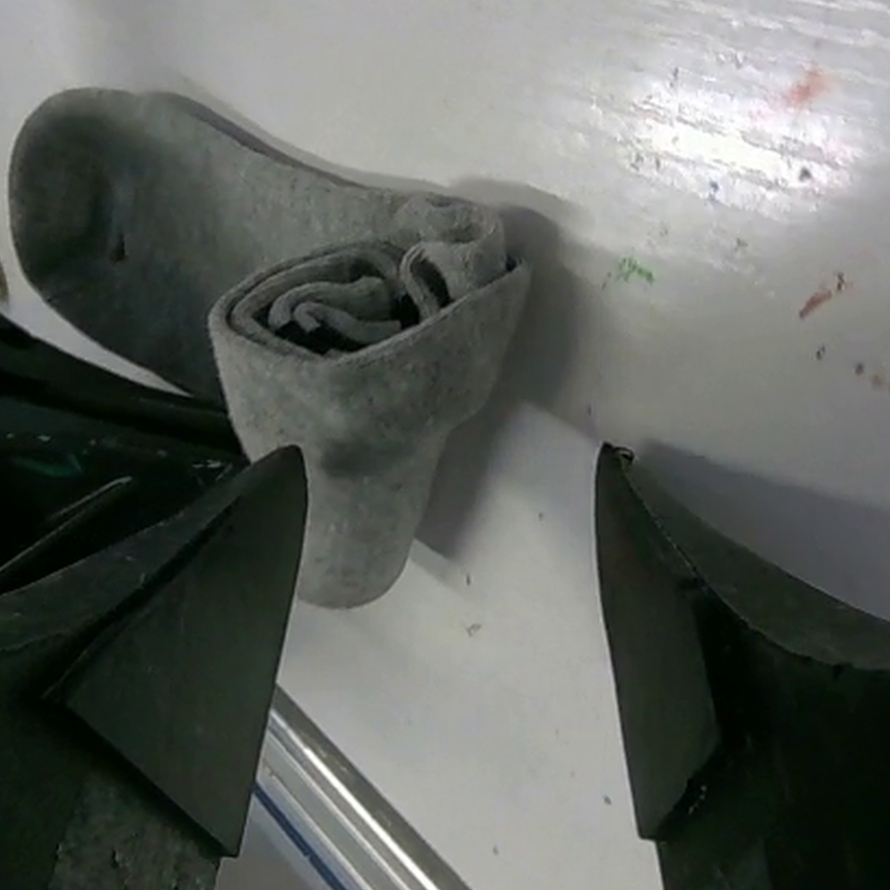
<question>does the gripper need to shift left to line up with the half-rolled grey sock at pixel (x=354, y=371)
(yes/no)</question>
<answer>yes</answer>
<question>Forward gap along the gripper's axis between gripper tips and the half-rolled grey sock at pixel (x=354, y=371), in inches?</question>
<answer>Moving straight along its axis, the tool tip reaches the level of the half-rolled grey sock at pixel (x=354, y=371) after 0.2 inches.</answer>
